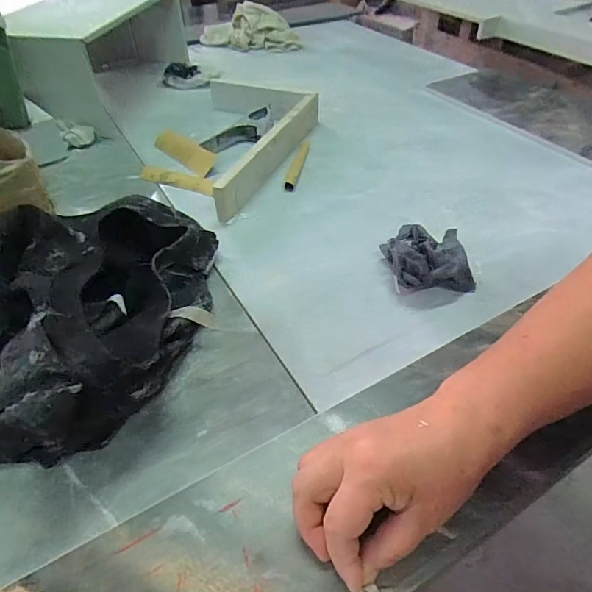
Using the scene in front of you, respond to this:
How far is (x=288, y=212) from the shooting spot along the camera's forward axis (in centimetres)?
57.6

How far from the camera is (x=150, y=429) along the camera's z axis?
0.366 metres

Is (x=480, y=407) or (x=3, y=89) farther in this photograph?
(x=3, y=89)

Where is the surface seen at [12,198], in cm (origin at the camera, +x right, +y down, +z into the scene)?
(-32.9, -11.3, 51.6)

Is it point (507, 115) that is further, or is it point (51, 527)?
point (507, 115)

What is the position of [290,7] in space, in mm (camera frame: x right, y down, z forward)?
(-15, -770, 1174)

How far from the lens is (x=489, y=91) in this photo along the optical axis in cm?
83.2

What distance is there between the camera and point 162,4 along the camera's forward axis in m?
0.776

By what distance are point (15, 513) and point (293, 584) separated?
20.8 centimetres

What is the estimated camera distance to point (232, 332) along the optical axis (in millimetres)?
436

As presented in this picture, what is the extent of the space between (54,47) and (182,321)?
464 millimetres

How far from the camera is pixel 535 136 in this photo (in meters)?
0.704

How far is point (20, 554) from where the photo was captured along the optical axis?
30.1 centimetres

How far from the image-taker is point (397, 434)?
27.4cm

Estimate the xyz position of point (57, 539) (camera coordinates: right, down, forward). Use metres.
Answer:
(-0.166, 0.170, 0.308)

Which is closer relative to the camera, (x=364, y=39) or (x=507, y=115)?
(x=507, y=115)

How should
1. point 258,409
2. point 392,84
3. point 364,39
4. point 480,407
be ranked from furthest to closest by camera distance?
1. point 364,39
2. point 392,84
3. point 258,409
4. point 480,407

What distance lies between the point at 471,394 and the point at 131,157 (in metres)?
0.611

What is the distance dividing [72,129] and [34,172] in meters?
0.190

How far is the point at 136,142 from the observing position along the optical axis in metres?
0.725

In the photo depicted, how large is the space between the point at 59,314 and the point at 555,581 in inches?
49.60

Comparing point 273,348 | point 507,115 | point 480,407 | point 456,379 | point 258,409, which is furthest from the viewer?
point 507,115
